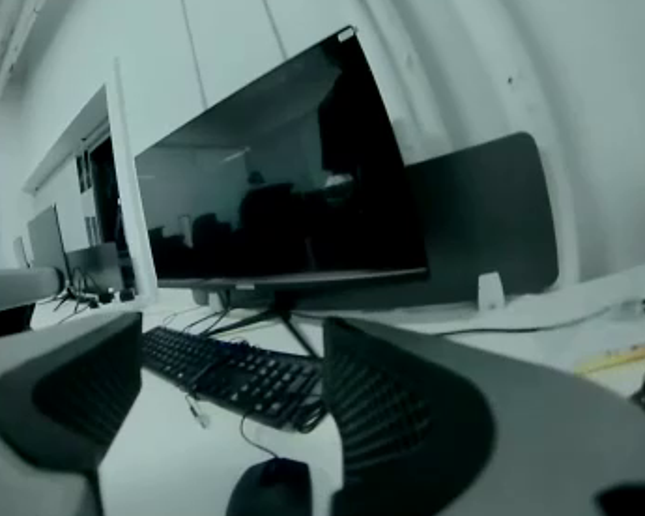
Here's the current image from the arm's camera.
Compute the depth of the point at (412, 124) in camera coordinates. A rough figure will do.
About 48 cm.
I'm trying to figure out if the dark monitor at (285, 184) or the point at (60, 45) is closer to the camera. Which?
The nearer one is the dark monitor at (285, 184).
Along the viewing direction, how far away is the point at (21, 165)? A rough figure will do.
Close to 163 cm.
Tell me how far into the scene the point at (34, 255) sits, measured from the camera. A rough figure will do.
Looks like 106 cm.
